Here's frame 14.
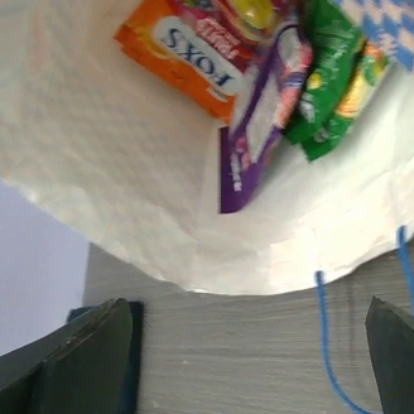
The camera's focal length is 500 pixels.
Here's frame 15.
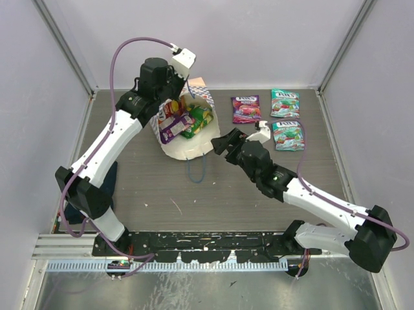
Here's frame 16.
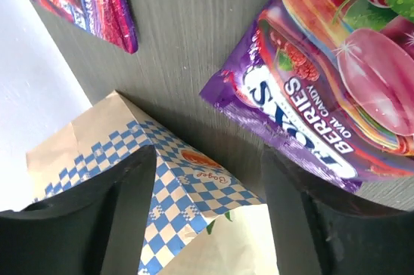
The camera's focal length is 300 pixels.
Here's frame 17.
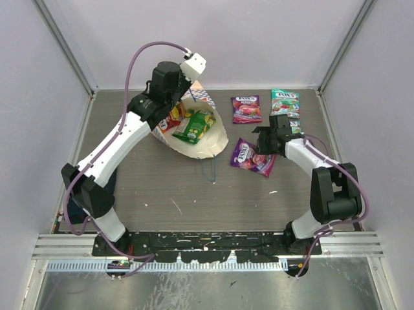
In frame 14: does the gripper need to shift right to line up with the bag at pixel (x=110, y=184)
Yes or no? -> No.
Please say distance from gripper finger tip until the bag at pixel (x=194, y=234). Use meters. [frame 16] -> The gap is 0.102m.
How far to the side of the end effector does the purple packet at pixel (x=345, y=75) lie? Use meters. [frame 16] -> My estimate is 0.064m to the right.
